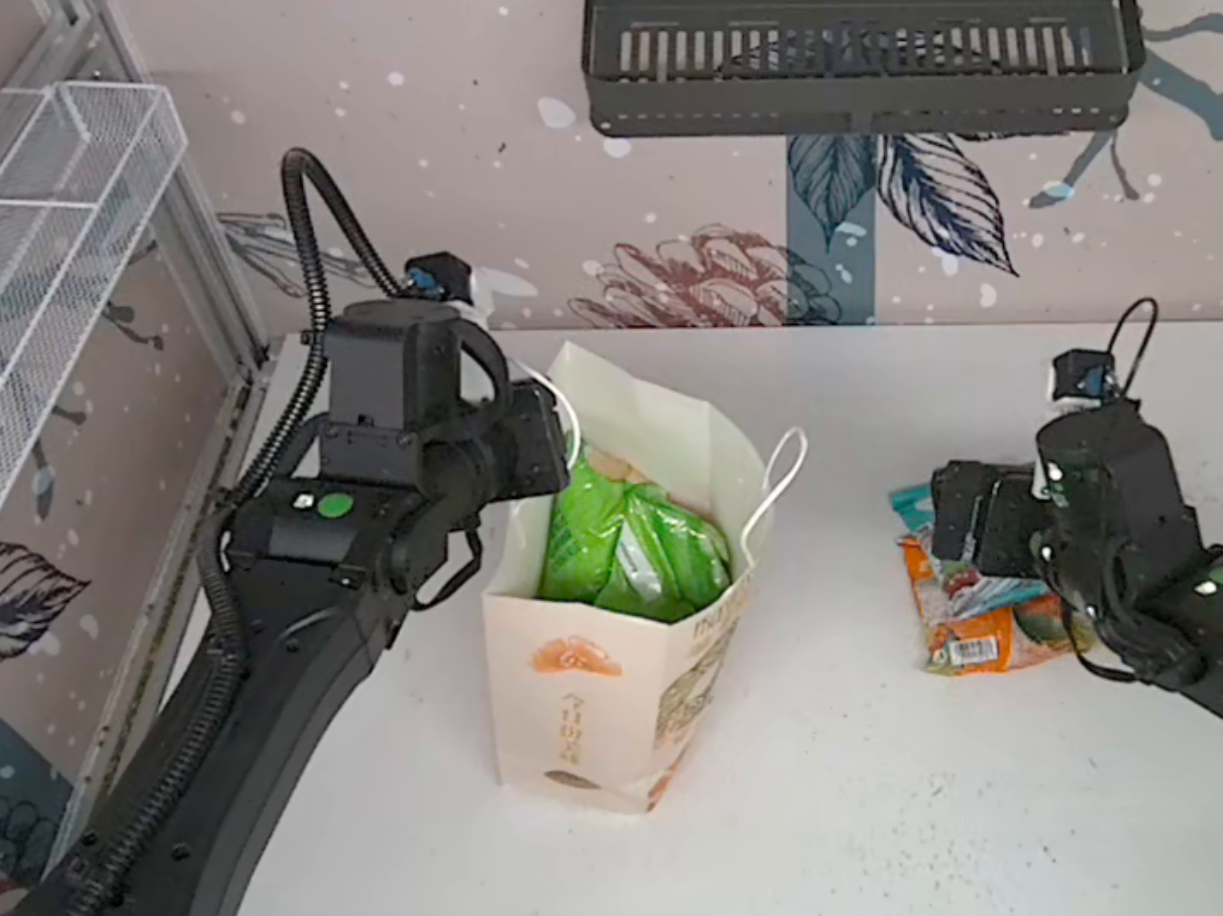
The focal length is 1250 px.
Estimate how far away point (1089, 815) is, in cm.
92.7
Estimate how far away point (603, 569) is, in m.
0.903
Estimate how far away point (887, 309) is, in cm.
125.2
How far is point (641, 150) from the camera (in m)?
1.118
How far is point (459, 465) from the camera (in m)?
0.664
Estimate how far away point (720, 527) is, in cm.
91.1
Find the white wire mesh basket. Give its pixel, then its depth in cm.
(92, 160), 93.3 cm
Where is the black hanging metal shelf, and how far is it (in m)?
(796, 50), 1.067 m
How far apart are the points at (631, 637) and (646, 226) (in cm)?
54.9
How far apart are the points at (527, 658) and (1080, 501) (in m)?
0.344
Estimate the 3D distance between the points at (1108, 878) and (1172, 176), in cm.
62.2
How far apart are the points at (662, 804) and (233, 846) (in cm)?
42.5
